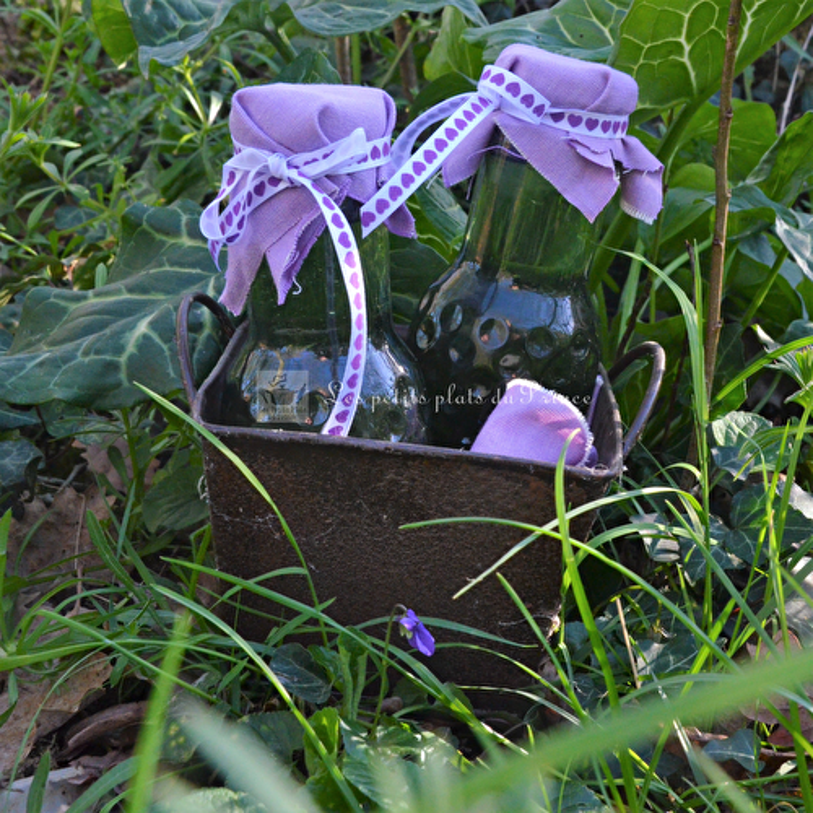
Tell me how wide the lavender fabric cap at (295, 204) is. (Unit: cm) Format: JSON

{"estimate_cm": 7.8}

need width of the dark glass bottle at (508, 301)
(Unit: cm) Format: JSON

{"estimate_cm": 7.5}

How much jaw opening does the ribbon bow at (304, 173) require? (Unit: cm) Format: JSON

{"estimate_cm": 8.2}

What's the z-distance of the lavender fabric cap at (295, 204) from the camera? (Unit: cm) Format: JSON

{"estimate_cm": 53.5}

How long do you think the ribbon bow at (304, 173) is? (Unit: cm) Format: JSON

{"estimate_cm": 11.6}

